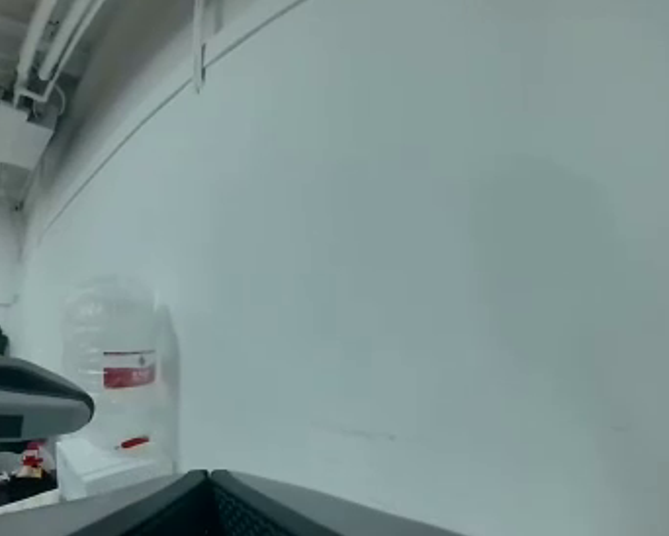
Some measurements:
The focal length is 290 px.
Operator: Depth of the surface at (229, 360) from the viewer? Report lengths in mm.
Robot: approximately 631mm
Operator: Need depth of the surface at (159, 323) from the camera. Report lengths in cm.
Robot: approximately 73.9cm
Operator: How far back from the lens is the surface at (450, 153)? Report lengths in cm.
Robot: approximately 51.4cm
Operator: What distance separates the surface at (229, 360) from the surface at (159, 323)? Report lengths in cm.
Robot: approximately 29.1cm
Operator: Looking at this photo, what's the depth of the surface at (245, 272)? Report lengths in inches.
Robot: approximately 26.0in
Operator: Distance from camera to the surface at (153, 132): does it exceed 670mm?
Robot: yes
